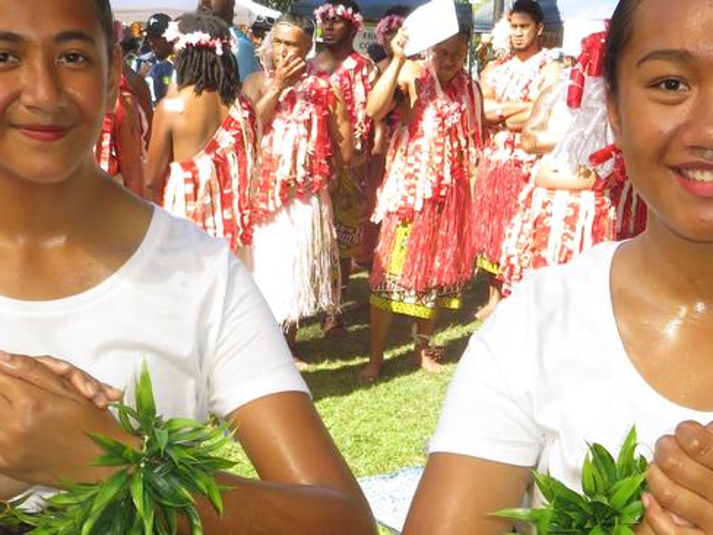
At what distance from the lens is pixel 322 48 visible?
24.4 feet

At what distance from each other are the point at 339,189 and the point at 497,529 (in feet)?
20.9

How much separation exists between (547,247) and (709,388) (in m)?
3.68

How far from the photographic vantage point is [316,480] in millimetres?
1820

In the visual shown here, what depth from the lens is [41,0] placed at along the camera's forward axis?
1799 millimetres

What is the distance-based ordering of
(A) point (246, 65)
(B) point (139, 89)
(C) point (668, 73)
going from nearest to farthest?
(C) point (668, 73)
(B) point (139, 89)
(A) point (246, 65)

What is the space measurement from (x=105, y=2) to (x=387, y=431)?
4130 millimetres

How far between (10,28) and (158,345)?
23.1 inches

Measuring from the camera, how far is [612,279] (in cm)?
191

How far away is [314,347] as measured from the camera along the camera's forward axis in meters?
7.52

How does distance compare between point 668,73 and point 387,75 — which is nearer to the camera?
point 668,73

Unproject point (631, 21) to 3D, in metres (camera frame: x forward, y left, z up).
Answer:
(1.80, -0.46, 0.41)

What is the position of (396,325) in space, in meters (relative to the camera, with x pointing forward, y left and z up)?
(8.30, -0.31, -0.44)

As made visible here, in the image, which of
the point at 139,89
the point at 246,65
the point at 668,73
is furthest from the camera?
the point at 246,65

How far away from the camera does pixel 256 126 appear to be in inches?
238

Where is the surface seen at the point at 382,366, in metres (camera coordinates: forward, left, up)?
(7.00, -0.17, -0.64)

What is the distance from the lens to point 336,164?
691cm

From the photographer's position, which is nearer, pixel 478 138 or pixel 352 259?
pixel 478 138

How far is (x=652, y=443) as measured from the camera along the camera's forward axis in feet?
5.72

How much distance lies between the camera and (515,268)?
5.74 meters

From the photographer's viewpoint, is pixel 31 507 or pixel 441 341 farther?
pixel 441 341

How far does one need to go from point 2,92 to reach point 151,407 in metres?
0.61

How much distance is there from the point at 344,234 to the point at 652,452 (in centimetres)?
653
